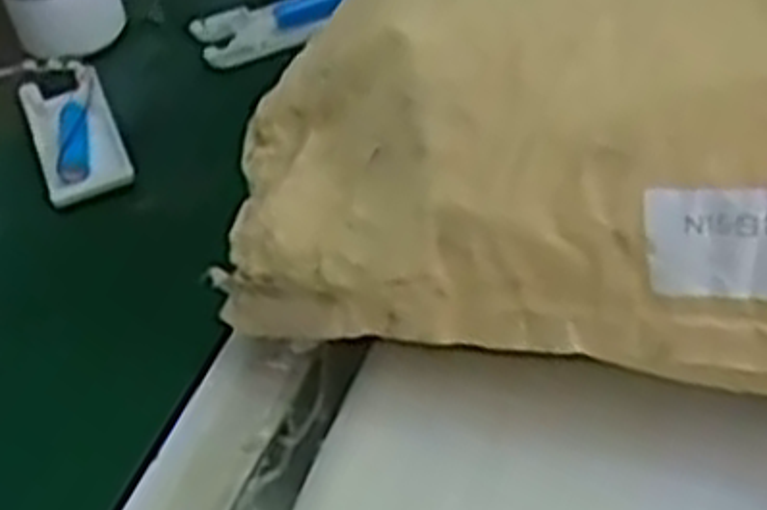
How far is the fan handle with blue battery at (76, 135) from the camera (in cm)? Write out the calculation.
Endpoints: (67, 64), (114, 190)
Real size ≈ 6.8 cm
Apparent size = √((114 - 67)² + (190 - 64)²) = 134 px
Focal length ≈ 1330 px
Depth = focal length × real size / apparent size = 1330 × 6.8 / 134 = 67.5 cm
